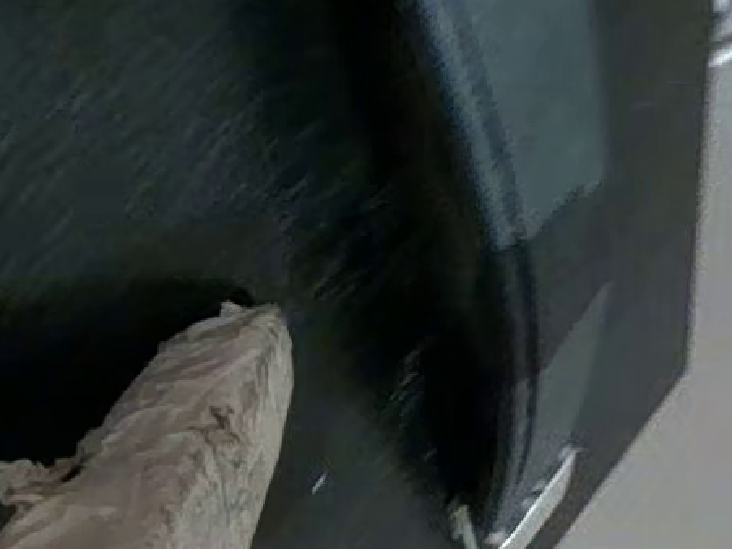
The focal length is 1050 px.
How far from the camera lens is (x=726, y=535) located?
18.00 inches

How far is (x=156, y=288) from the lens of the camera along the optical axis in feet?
0.40

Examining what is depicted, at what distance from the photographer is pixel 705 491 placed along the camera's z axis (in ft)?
1.53

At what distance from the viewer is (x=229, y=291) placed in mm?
126
